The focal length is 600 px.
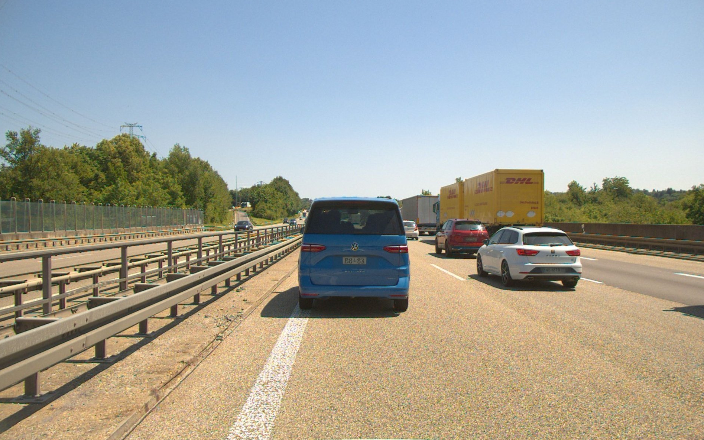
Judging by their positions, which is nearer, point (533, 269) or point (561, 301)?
point (561, 301)

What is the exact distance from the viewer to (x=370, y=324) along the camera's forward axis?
8.97 metres

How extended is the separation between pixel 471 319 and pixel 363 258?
1932mm

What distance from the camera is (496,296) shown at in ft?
41.1

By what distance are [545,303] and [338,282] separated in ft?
14.5

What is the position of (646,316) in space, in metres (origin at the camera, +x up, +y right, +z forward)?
(-1.53, 4.90, 9.91)

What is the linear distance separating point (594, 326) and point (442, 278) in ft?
24.7

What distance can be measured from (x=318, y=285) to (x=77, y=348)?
5.20 meters

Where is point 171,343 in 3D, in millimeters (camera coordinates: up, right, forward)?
(-1385, -2114, 7078)

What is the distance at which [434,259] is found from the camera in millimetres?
24513

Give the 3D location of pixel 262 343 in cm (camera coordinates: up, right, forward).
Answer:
(-147, -111, 748)

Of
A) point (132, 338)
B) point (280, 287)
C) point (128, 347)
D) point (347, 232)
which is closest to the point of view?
point (128, 347)

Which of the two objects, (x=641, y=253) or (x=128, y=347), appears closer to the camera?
(x=128, y=347)

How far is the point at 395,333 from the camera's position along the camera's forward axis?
813cm

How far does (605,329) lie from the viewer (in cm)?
868

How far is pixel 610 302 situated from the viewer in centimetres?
1171

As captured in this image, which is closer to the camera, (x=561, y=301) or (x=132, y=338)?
(x=132, y=338)

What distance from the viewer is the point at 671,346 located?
7522 mm

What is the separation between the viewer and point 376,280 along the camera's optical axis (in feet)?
31.5

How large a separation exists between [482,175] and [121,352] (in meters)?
28.5

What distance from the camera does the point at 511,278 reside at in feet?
47.3

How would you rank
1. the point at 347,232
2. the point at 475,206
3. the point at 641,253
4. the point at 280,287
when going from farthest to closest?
the point at 475,206, the point at 641,253, the point at 280,287, the point at 347,232

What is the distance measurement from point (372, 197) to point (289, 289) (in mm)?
4132
